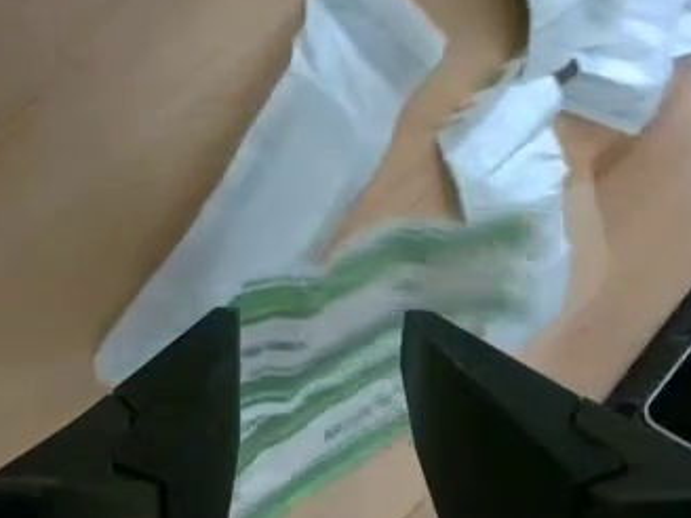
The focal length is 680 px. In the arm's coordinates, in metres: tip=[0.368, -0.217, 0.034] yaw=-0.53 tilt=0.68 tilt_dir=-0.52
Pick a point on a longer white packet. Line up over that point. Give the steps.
Longer white packet: at (279, 175)
Spot straight below the gripper: (254, 304)
Error right in the image ~ 0.006 m
Error up in the image ~ 0.023 m
Image right, in the arm's axes = (cos(yaw), sin(yaw)) = (cos(-0.53), sin(-0.53)) = (0.863, -0.506)
Image up, in the arm's axes = (-sin(yaw), cos(yaw)) = (0.506, 0.863)
Move = error right * image right + error up * image up = 0.006 * (0.863, -0.506) + 0.023 * (0.506, 0.863) = (0.017, 0.017) m
New position = tip + move = (0.368, -0.217) + (0.017, 0.017) = (0.385, -0.200) m
Length of the move = sqrt(0.017**2 + 0.017**2) = 0.024 m
Lined up before the move (within 0.02 m)? 0.024 >= 0.02, so no
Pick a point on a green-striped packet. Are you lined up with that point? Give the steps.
Green-striped packet: at (344, 356)
Spot straight below the gripper: (254, 304)
Error right in the image ~ 0.024 m
Error up in the image ~ -0.019 m
Image right, in the arm's axes = (cos(yaw), sin(yaw)) = (cos(-0.53), sin(-0.53)) = (0.863, -0.506)
Image up, in the arm's axes = (-sin(yaw), cos(yaw)) = (0.506, 0.863)
Move = error right * image right + error up * image up = 0.024 * (0.863, -0.506) + (-0.019) * (0.506, 0.863) = (0.011, -0.029) m
New position = tip + move = (0.368, -0.217) + (0.011, -0.029) = (0.379, -0.246) m
Length of the move = sqrt(0.011**2 + (-0.029)**2) = 0.031 m
Lined up (within 0.02 m)? 0.031 >= 0.02, so no
